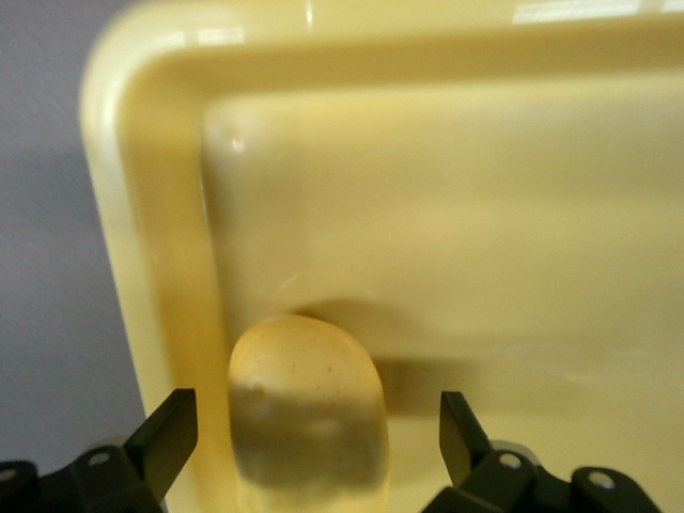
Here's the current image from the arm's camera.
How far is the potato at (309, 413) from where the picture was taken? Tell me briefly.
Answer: 14.4 cm, roughly.
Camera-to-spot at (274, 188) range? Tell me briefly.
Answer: Somewhere near 16.4 cm.
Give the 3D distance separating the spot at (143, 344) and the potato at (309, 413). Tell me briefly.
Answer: Best guess: 7.4 cm.
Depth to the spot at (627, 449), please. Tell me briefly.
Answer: 18.1 cm from the camera.
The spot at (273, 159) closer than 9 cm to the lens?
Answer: No
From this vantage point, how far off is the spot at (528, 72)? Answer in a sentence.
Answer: That's 14.2 cm.
